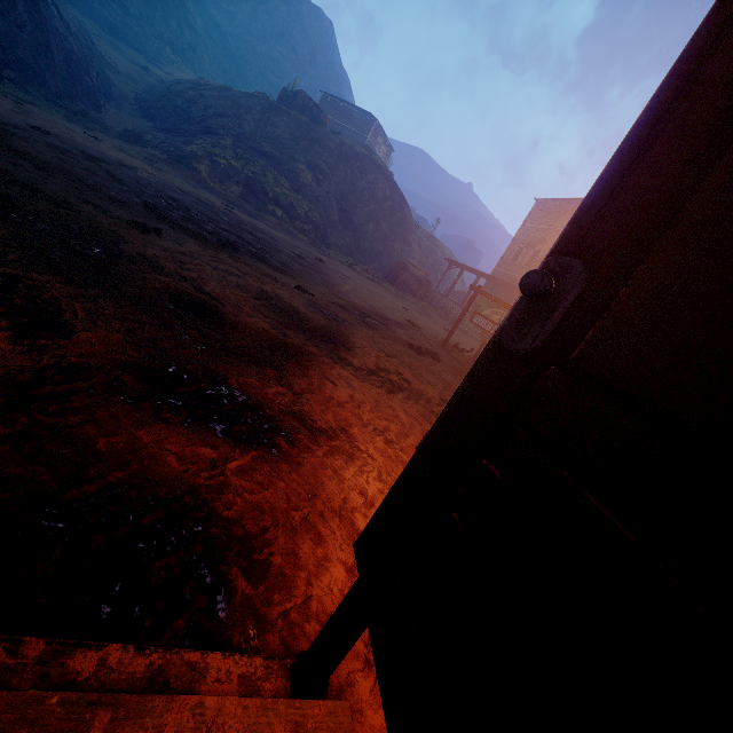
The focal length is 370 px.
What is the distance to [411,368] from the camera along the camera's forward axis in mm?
7523

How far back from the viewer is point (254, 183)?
22.2 m

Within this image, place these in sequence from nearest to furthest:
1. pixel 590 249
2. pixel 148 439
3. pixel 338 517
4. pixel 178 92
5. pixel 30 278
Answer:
1. pixel 590 249
2. pixel 148 439
3. pixel 338 517
4. pixel 30 278
5. pixel 178 92

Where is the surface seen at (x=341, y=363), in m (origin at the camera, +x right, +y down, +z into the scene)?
(-0.41, -0.05, 6.11)

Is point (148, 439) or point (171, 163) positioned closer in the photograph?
point (148, 439)

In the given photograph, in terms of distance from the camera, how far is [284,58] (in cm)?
6631

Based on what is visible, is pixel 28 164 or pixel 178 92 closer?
pixel 28 164

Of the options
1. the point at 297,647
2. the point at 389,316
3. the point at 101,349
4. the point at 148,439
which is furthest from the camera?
the point at 389,316

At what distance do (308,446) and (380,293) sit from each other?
48.3 feet

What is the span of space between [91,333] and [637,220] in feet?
13.3

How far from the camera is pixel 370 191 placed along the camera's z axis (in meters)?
31.5

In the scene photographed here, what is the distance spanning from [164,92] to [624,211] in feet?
135

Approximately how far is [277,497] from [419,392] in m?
4.23

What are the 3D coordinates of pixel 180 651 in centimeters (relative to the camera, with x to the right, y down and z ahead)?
(-78, 120, 154)

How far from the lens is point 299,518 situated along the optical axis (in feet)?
8.82

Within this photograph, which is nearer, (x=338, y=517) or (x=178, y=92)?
(x=338, y=517)

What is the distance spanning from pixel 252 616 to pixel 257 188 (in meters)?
24.3

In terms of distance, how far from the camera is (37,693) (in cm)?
113

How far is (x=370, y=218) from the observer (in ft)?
101

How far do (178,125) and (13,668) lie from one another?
33.8 meters

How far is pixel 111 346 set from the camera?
11.2 ft

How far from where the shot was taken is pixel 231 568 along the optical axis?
2.09 meters

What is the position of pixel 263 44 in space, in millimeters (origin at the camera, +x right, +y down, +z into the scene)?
(-18110, -56960, 64750)
